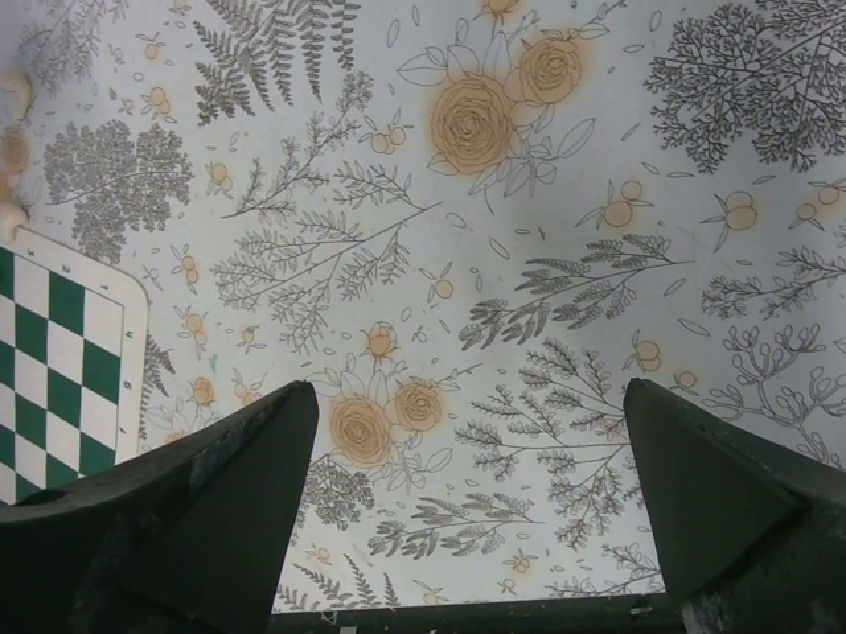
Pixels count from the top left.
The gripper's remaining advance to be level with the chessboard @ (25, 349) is 17.3 centimeters.
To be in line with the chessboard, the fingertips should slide 33.2 centimeters left.
